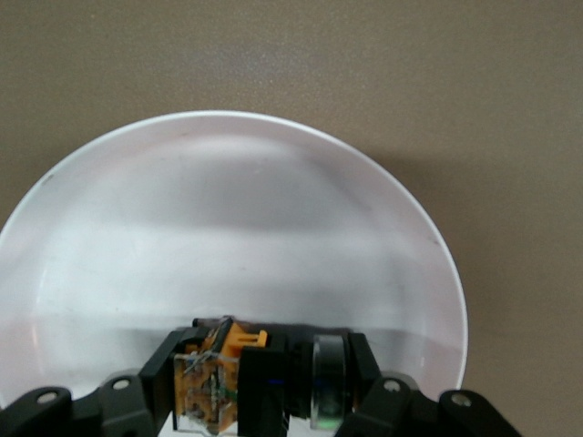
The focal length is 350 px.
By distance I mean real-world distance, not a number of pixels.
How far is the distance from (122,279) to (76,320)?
0.092ft

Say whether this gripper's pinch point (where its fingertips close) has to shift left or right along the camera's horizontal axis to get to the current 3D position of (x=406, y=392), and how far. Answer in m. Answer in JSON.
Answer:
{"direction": "right", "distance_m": 0.046}

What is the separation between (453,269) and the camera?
12.6cm

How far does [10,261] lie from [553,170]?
0.211m

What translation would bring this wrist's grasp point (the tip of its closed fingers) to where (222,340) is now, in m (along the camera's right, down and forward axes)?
(-0.016, -0.014, -0.030)

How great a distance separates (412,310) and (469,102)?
0.085 metres

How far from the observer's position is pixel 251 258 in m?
0.145

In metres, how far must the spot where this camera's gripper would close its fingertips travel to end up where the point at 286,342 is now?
0.027

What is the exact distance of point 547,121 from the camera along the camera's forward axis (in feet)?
0.442

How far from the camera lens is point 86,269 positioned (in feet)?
0.473

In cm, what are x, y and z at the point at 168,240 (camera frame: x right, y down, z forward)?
(-5.1, 0.8, 14.3)

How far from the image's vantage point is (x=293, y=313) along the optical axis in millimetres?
151

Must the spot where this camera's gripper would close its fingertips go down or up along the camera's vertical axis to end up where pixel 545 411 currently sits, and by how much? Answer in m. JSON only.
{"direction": "down", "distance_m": 0.030}

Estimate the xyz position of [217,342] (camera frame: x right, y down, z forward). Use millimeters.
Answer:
(-29, 46, 133)

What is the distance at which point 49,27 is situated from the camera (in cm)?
12.6

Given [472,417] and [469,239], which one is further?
[469,239]

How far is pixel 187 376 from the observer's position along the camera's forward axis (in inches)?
4.99

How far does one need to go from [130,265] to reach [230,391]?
0.064 metres

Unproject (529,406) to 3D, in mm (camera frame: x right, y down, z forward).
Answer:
(110, 87, 163)

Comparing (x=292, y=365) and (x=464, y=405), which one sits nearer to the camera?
(x=464, y=405)

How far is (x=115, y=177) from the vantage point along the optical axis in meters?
0.132

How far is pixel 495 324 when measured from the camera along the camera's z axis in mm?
154

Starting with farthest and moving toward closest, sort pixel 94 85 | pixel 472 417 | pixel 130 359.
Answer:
pixel 130 359, pixel 94 85, pixel 472 417

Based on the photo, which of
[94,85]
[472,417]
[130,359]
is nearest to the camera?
[472,417]

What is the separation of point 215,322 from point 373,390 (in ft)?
0.236

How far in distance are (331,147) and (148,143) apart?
6.4 centimetres
